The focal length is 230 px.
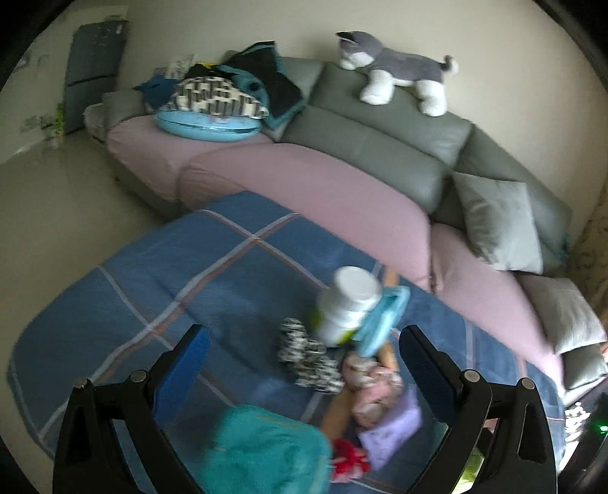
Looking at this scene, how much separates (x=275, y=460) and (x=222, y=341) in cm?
15.5

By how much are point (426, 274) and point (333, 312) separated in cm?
39.2

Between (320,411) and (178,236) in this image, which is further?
(178,236)

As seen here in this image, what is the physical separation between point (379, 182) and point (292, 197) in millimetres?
462

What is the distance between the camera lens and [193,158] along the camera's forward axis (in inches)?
25.13

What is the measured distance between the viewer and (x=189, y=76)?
29.00 inches

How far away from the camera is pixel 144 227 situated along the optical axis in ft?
2.968

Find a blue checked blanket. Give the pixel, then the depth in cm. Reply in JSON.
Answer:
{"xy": [151, 281], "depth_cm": 25.5}

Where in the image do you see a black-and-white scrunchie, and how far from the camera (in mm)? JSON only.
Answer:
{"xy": [310, 360], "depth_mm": 221}

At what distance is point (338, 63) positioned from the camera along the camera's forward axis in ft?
2.775

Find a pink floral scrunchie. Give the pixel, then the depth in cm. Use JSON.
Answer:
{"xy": [372, 391], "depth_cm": 22.0}

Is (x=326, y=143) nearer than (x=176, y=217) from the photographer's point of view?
No

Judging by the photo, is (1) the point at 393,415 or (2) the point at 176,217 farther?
(2) the point at 176,217

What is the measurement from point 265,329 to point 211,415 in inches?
4.77

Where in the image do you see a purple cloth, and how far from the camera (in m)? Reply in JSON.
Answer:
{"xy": [391, 425], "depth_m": 0.186}

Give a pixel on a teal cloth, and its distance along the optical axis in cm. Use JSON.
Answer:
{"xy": [265, 448], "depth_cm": 11.3}

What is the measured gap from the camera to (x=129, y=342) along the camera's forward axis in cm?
19.1

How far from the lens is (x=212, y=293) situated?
0.274 meters

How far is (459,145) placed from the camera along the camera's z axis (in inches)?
31.56

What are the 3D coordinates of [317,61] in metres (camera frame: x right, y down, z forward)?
(0.077, -1.088, 0.920)

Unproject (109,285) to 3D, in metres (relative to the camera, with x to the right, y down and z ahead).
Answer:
(-0.248, 0.031, 0.223)

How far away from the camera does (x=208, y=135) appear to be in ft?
2.262
